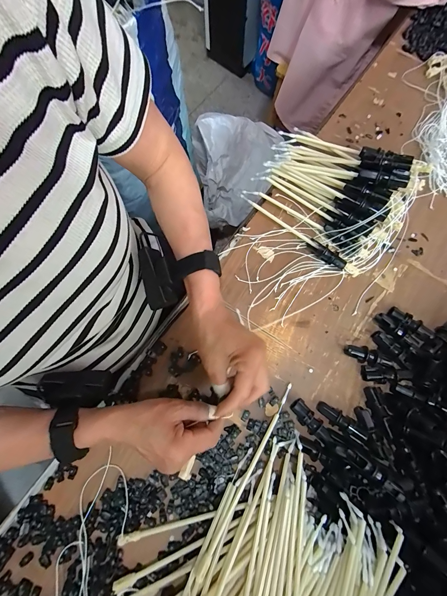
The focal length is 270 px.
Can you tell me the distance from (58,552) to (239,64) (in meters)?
1.762

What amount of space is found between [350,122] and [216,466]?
0.618m

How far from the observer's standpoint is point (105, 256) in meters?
0.242

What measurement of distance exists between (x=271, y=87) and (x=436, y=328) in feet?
4.221

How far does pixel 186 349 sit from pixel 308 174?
0.339 meters

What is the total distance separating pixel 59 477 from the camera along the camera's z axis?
0.349 meters

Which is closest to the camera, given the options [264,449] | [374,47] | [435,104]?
[264,449]

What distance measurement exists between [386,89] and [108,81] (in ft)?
1.859

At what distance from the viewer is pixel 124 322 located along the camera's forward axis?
35.9 cm

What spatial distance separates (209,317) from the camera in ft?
0.939

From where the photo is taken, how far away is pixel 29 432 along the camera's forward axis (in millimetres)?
276

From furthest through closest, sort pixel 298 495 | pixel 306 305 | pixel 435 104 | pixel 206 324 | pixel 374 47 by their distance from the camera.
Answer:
pixel 374 47 → pixel 435 104 → pixel 306 305 → pixel 298 495 → pixel 206 324

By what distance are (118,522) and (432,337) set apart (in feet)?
1.627

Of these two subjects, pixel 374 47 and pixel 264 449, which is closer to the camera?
pixel 264 449

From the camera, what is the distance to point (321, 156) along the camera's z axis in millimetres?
446

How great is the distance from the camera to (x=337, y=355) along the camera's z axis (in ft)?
1.329

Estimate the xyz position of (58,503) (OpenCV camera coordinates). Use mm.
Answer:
(-210, 262, 344)

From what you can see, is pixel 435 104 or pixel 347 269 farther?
pixel 435 104

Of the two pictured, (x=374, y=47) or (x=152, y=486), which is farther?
(x=374, y=47)

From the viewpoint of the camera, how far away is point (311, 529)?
0.318 m

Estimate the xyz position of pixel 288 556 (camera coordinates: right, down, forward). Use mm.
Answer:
(73, 290, 303)

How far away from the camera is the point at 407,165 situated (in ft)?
1.252

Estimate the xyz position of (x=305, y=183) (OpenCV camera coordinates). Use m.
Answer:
(0.133, -0.186, 0.439)
